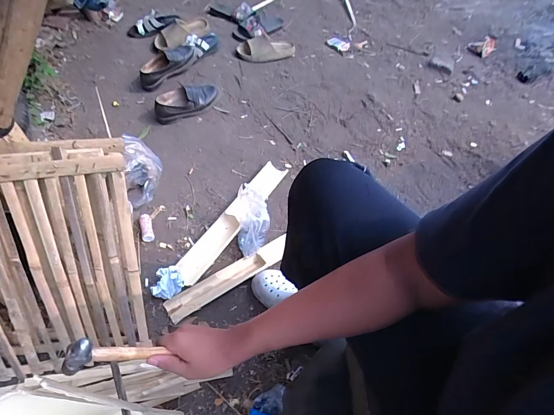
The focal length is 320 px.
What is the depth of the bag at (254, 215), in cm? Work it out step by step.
Edge pixels: (248, 183), (248, 256)
Real span across the view ≈ 21.9 cm
Span in the image = 256 − 183 = 73 px
Depth = focal length × real span ÷ span in the image = 320 × 21.9 ÷ 73 = 96.0 cm
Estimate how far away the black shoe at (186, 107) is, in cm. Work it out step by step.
Edge pixels: (154, 110), (218, 91)
Real span across the view ≈ 26.9 cm
Span in the image = √((218 − 154)² + (110 − 91)²) = 67 px
Depth = focal length × real span ÷ span in the image = 320 × 26.9 ÷ 67 = 128.5 cm
